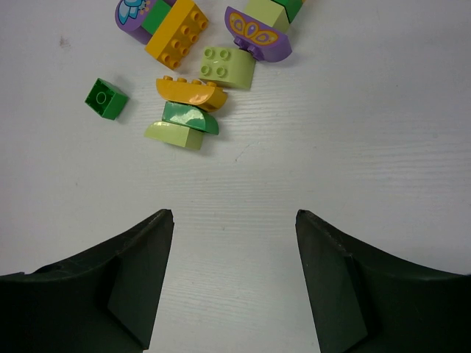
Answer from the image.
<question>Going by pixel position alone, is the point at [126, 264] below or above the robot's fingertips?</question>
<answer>below</answer>
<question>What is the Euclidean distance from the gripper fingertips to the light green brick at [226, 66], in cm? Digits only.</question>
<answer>16.7</answer>
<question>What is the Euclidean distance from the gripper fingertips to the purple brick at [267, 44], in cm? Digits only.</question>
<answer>16.2</answer>
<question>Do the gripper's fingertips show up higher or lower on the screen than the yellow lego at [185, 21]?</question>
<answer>lower</answer>
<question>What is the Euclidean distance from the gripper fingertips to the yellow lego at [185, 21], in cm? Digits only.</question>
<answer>20.8</answer>
